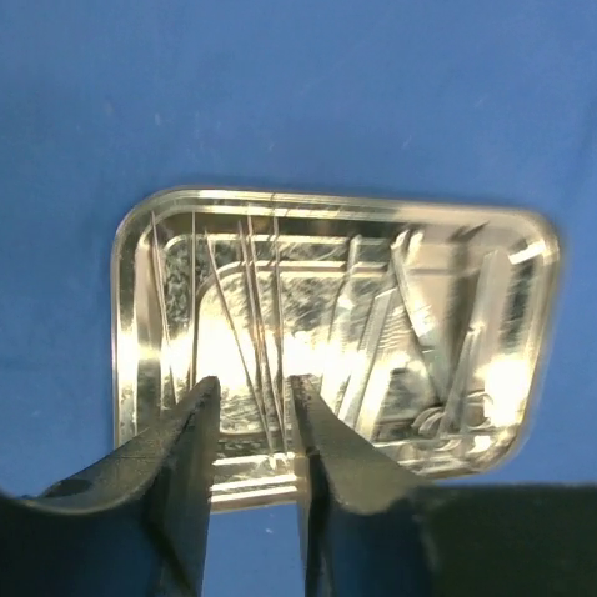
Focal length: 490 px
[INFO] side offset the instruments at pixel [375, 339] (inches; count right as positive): 2.3
